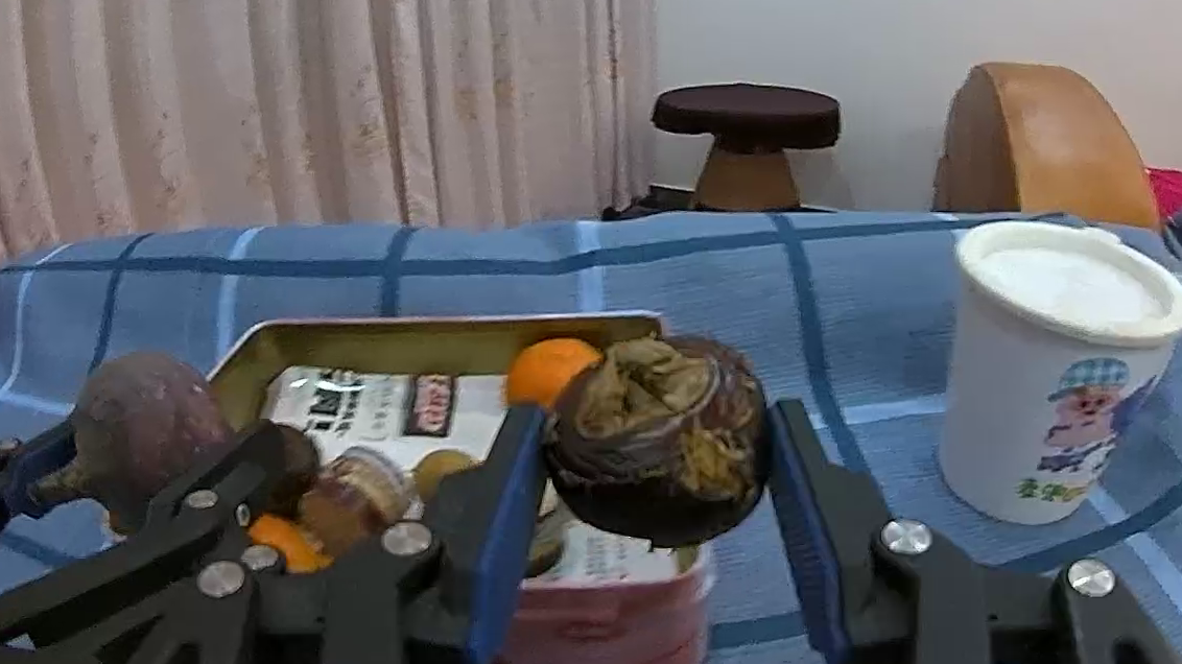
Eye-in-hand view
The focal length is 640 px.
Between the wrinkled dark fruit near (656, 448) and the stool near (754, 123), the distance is 189.2 centimeters.
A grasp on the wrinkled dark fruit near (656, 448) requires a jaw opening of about 3.8 centimeters.
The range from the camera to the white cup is 16.7 centimeters.
